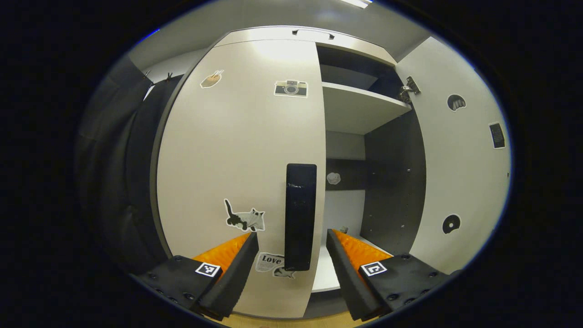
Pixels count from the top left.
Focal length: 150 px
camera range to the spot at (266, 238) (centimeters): 16.5
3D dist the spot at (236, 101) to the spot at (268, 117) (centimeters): 6.0
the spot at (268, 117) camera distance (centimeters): 18.2
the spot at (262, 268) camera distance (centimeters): 16.0
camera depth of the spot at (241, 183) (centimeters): 17.0
